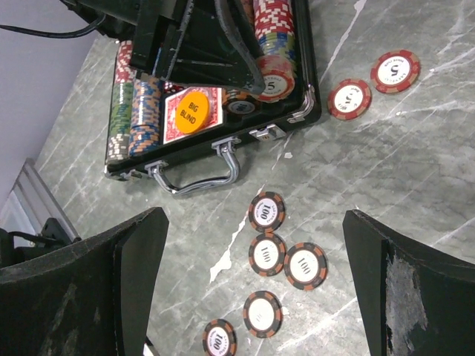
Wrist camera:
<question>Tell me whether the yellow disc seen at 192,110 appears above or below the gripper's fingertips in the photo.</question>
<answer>Above</answer>
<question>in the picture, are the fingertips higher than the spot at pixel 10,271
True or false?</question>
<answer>True</answer>
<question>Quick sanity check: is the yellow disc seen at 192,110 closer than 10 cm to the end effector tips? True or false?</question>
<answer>False</answer>
